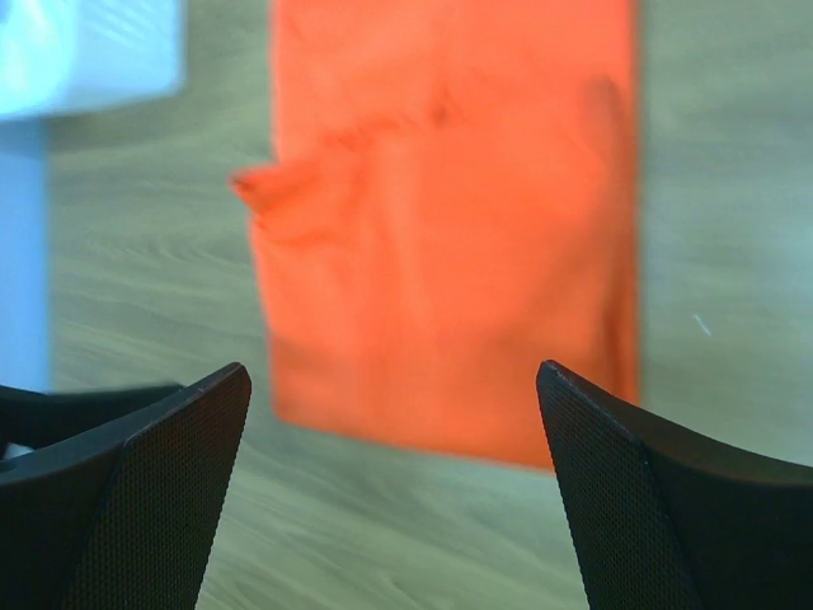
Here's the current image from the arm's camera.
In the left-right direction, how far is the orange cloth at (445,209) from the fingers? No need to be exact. right by 3 centimeters
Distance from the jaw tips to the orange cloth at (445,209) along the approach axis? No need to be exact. 13 centimeters
